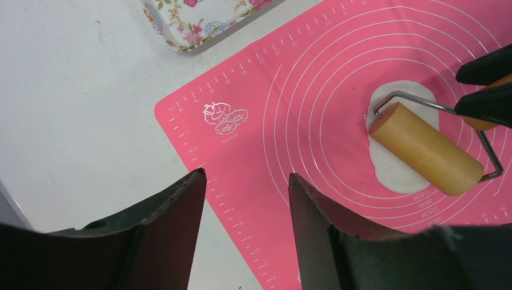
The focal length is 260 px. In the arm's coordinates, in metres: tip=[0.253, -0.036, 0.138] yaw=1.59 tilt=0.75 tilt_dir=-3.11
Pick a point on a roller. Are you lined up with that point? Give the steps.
Roller: pixel (422, 147)
Spot straight below the gripper: (253, 146)
Error right in the image ≈ 0.152 m
Error up in the image ≈ 0.006 m
Image right, in the arm's axes = (cos(yaw), sin(yaw)) = (cos(1.59), sin(1.59)) = (-0.019, 1.000)
Image up, in the arm's axes = (-sin(yaw), cos(yaw)) = (-1.000, -0.019)
Move = error right * image right + error up * image up = 0.152 * (-0.019, 1.000) + 0.006 * (-1.000, -0.019) = (-0.009, 0.152) m
Target = tip + move = (0.253, -0.036) + (-0.009, 0.152) = (0.244, 0.116) m
Distance to move = sqrt((-0.009)^2 + 0.152^2) = 0.152 m
Lined up (within 0.02 m)? 0.152 >= 0.02, so no
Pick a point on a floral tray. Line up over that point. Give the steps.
Floral tray: pixel (189, 21)
Spot straight below the gripper: (253, 146)
Error right in the image ≈ -0.065 m
Error up in the image ≈ 0.127 m
Image right, in the arm's axes = (cos(yaw), sin(yaw)) = (cos(1.59), sin(1.59)) = (-0.019, 1.000)
Image up, in the arm's axes = (-sin(yaw), cos(yaw)) = (-1.000, -0.019)
Move = error right * image right + error up * image up = -0.065 * (-0.019, 1.000) + 0.127 * (-1.000, -0.019) = (-0.126, -0.067) m
Target = tip + move = (0.253, -0.036) + (-0.126, -0.067) = (0.127, -0.103) m
Distance to move = sqrt((-0.126)^2 + (-0.067)^2) = 0.143 m
Lined up before the move (within 0.02 m)? 0.143 >= 0.02, so no
